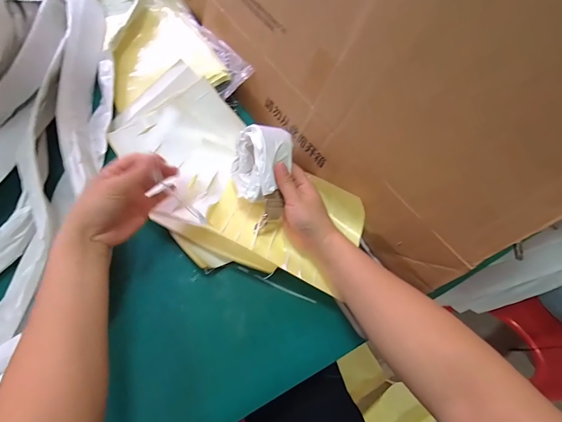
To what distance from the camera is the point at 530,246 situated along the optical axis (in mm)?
702

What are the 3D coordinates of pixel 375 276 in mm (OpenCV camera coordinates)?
(104, 73, 374)

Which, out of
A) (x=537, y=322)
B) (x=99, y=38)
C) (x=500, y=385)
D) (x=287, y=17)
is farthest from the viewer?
(x=537, y=322)

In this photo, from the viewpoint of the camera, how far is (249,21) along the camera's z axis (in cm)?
49.5

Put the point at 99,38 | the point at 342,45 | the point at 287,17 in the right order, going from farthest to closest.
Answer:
1. the point at 99,38
2. the point at 287,17
3. the point at 342,45

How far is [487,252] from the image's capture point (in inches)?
14.04

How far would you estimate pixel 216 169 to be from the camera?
49.4 centimetres

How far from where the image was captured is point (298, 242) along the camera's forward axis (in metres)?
0.433

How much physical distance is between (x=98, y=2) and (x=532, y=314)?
1.139 m

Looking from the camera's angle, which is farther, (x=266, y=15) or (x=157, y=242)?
(x=266, y=15)

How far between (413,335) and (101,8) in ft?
2.562

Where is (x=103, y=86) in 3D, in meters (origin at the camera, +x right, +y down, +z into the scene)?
(-0.295, -0.207, 0.507)

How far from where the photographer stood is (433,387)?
315 millimetres

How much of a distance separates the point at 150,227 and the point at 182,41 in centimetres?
37.0

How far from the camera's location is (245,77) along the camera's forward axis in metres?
0.524

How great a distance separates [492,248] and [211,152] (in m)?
0.380

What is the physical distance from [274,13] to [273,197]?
261 mm

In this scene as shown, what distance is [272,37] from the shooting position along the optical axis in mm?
471

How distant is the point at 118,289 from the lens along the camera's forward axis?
390 millimetres

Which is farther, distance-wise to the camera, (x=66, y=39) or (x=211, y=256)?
(x=66, y=39)

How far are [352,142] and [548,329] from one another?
685 mm

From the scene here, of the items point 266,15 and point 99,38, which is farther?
point 99,38

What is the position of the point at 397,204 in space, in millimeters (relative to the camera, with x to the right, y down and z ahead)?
(141, -8, 411)
